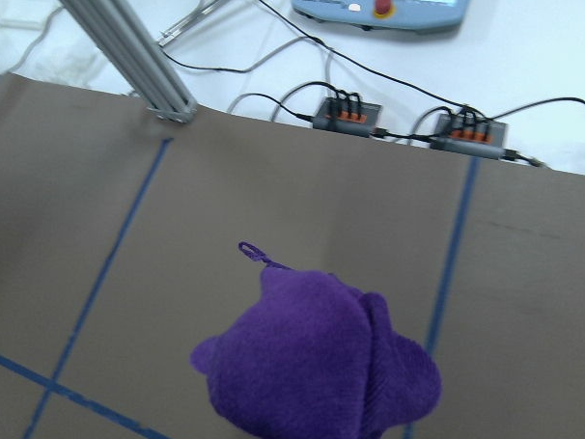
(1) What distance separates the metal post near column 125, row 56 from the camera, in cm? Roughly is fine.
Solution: 50 centimeters
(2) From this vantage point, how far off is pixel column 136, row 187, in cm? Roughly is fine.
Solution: 57 centimeters
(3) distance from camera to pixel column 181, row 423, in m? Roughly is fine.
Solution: 0.46 meters
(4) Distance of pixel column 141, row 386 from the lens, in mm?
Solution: 484 millimeters
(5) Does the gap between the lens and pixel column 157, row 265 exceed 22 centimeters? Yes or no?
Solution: yes
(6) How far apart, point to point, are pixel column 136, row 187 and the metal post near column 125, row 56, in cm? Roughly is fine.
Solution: 16 centimeters
